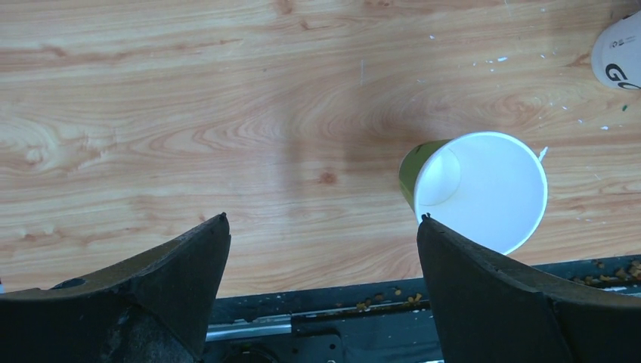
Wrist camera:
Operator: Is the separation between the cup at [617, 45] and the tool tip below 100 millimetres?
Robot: Nope
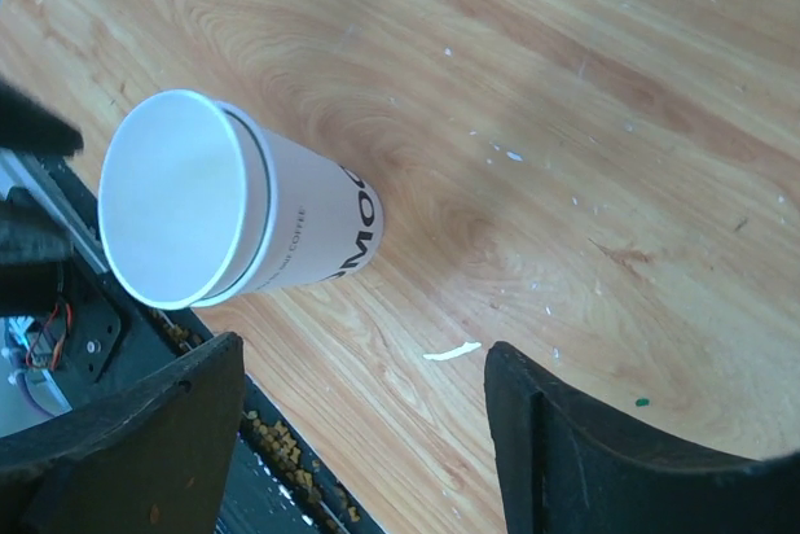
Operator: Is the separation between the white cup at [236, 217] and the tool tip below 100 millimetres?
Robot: Yep
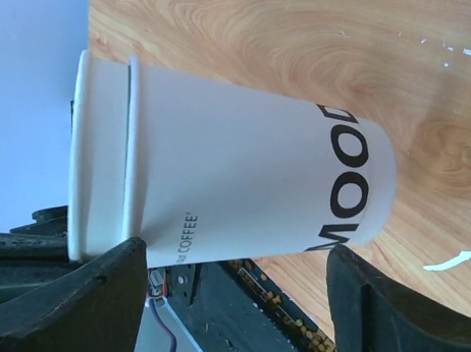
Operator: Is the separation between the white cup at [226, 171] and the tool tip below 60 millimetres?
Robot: Yep
